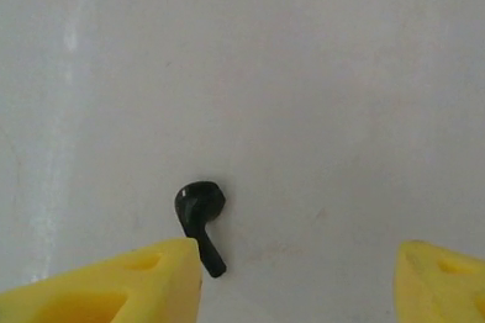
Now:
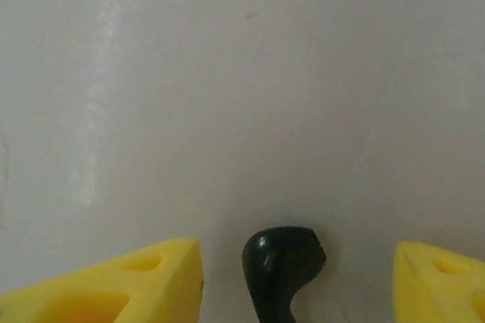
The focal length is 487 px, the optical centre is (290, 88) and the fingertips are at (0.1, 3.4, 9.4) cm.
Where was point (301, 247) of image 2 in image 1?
[208, 194]
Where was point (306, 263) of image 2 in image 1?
[213, 203]
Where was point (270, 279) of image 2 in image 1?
[194, 217]
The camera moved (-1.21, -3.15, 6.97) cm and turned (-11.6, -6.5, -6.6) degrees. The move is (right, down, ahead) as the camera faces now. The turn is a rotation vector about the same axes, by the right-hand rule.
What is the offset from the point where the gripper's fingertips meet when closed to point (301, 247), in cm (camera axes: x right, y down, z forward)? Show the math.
In image 1: (208, 194)
Lens distortion: small
Corrected for the turn = (208, 194) rotated by (11.6, 6.5, 6.6) degrees = (260, 87)
Shift in y = 87 - 247 = -160 px
Pixels from centre = 87 - 88 = -1 px
Depth = (focal length · move down - pixels from centre · move ahead) / shift = (487 · (-3.15) - (-1) · 6.97) / (-160) = (-1534.05 - (-6.97)) / (-160) = -1527.08 / (-160) = 9.5 cm
Right of the camera = (x - centre x) · depth / focal length = (301 - 290) · 9.5 / 487 = 0.2 cm
Down from the camera = (y - centre y) · depth / focal length = (247 - 88) · 9.5 / 487 = 3.1 cm
From the fingertips = (right, down, depth) - fingertips = (0.2, 3.1, 9.5) - (0.1, 3.4, 9.4) = (0.1, -0.3, 0.1) cm
Would the fingertips close on that exact spot? yes
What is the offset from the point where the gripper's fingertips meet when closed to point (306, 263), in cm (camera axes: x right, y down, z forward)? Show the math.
In image 1: (213, 203)
Lens distortion: small
Corrected for the turn = (213, 203) rotated by (11.6, 6.5, 6.6) degrees = (263, 96)
Shift in y = 96 - 263 = -167 px
Pixels from centre = 96 - 88 = 8 px
Depth = (focal length · move down - pixels from centre · move ahead) / shift = (487 · (-3.15) - 8 · 6.97) / (-167) = (-1534.05 - 55.76) / (-167) = -1589.81 / (-167) = 9.5 cm
Right of the camera = (x - centre x) · depth / focal length = (306 - 290) · 9.5 / 487 = 0.3 cm
Down from the camera = (y - centre y) · depth / focal length = (263 - 88) · 9.5 / 487 = 3.4 cm
From the fingertips = (right, down, depth) - fingertips = (0.3, 3.4, 9.5) - (0.1, 3.4, 9.4) = (0.2, 0.0, 0.1) cm
Would the fingertips close on that exact spot? yes
